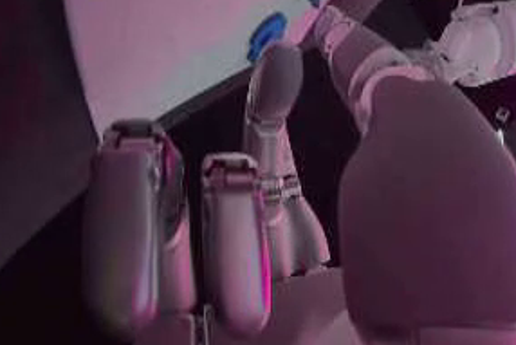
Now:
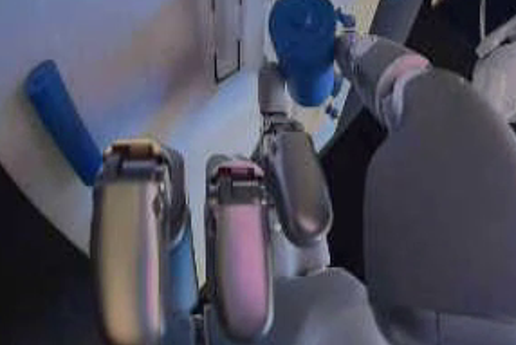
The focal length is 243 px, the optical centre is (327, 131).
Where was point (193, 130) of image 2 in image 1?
out of view
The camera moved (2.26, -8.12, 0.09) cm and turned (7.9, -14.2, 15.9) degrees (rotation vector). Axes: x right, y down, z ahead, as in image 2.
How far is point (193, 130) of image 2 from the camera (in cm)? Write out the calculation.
Match in image 1: out of view, so can't triangulate
Depth ~ 14.9 cm
